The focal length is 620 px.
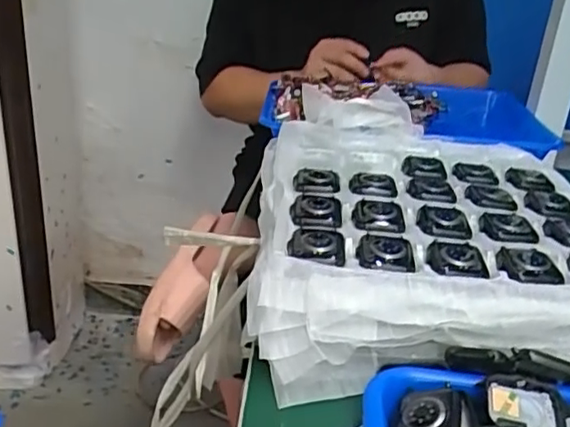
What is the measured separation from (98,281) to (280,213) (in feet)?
4.152

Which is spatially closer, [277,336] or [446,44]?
[277,336]

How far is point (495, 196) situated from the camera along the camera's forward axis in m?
0.506

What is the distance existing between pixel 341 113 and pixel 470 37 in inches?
16.57

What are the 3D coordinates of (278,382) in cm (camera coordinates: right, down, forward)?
(-0.4, 10.5, 38.4)

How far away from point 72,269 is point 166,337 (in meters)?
0.730

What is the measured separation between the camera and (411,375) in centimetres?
36.7

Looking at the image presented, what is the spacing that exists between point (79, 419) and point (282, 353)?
113.5 cm

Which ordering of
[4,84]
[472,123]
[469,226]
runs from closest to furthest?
[469,226] → [472,123] → [4,84]

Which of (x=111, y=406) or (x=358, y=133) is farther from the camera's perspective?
(x=111, y=406)

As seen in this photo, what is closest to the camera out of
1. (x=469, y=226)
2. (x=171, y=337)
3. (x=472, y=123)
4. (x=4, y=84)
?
(x=469, y=226)

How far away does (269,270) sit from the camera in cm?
40.4

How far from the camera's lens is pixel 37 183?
137.8cm

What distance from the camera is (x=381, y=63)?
852 millimetres

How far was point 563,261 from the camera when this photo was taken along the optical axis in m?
0.420

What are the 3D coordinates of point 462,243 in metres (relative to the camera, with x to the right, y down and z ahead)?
(0.124, 0.021, 0.432)

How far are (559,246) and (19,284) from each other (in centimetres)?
118.7

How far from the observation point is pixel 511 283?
393 mm

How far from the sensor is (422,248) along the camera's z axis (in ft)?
1.391

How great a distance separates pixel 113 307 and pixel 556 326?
4.718 feet

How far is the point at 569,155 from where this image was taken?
1225mm

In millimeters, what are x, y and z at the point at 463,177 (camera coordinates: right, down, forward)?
(154, -31, 533)

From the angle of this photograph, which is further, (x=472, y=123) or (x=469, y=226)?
(x=472, y=123)
